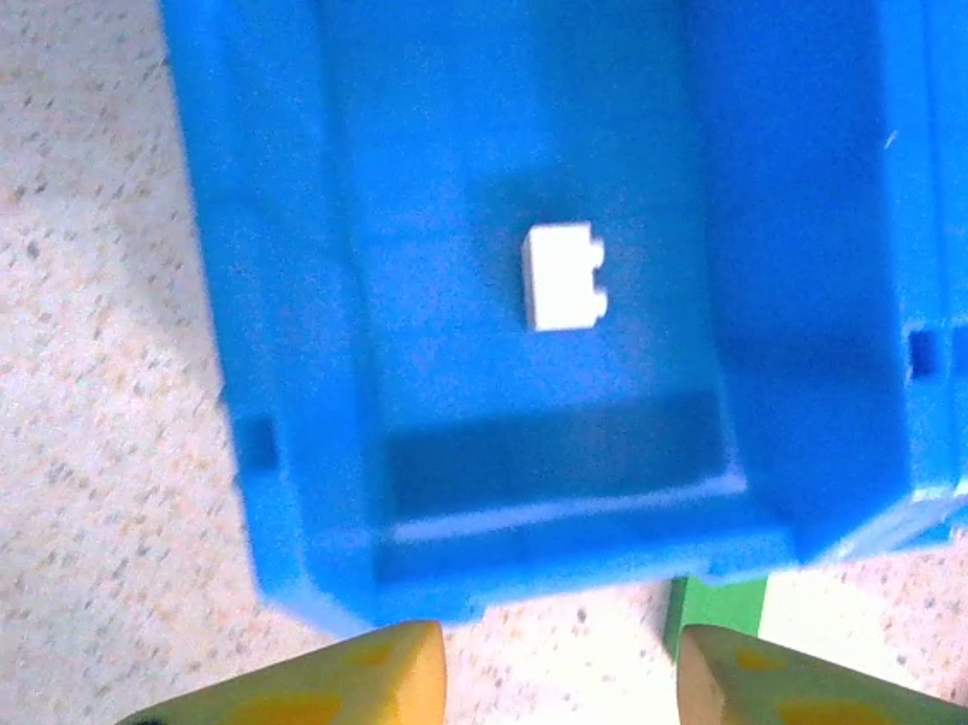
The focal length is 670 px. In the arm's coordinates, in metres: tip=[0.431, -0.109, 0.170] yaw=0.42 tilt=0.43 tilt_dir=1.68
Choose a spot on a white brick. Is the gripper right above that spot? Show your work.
White brick: at (564, 278)
Spot straight below the gripper: (502, 479)
Error right in the picture ≈ 0.018 m
Error up in the picture ≈ 0.070 m
Picture right, in the arm's axes = (cos(yaw), sin(yaw)) = (cos(0.42), sin(0.42)) = (0.913, 0.408)
Picture up, in the arm's axes = (-sin(yaw), cos(yaw)) = (-0.408, 0.913)
Move = error right · picture right + error up · picture up = 0.018 · (0.913, 0.408) + 0.070 · (-0.408, 0.913) = (-0.012, 0.071) m
Goal = tip + move = (0.431, -0.109) + (-0.012, 0.071) = (0.419, -0.038) m
Distance to move = √((-0.012)² + 0.071²) = 0.072 m
Lined up (within 0.02 m)? 0.072 ≥ 0.02, so no
